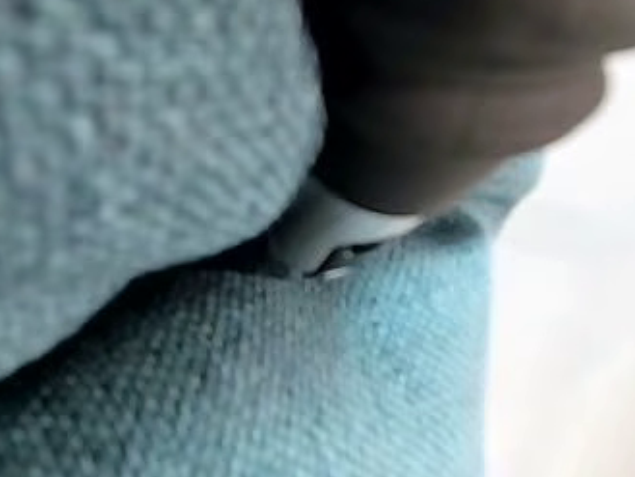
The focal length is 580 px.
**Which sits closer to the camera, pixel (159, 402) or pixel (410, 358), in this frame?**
pixel (159, 402)

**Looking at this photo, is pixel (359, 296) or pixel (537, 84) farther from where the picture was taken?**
pixel (359, 296)

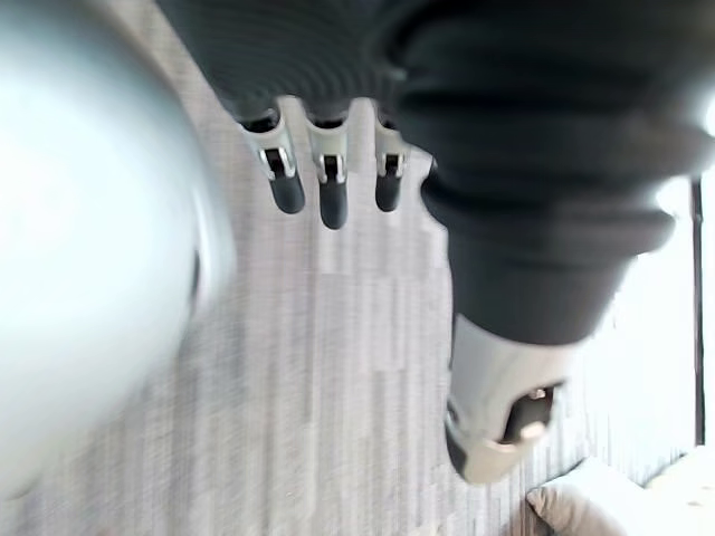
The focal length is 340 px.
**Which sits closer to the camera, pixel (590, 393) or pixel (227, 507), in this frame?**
pixel (227, 507)

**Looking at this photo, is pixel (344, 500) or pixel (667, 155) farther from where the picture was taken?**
pixel (344, 500)

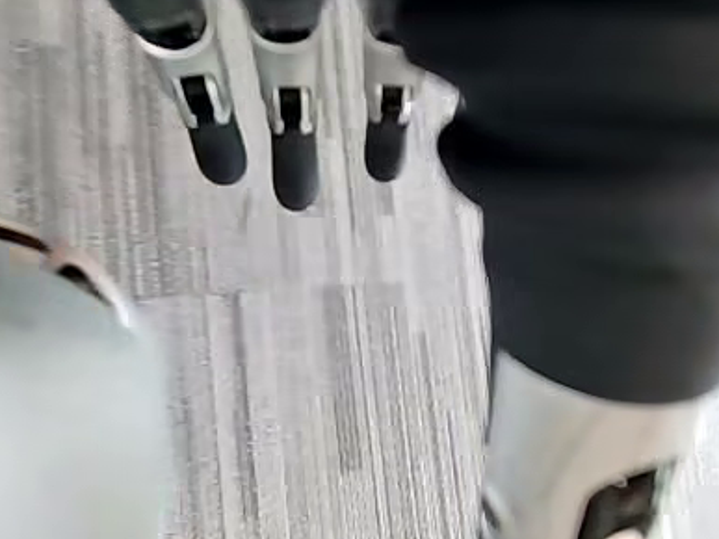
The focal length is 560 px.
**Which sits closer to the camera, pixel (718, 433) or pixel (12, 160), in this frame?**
pixel (12, 160)

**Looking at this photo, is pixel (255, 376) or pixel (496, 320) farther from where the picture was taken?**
pixel (255, 376)

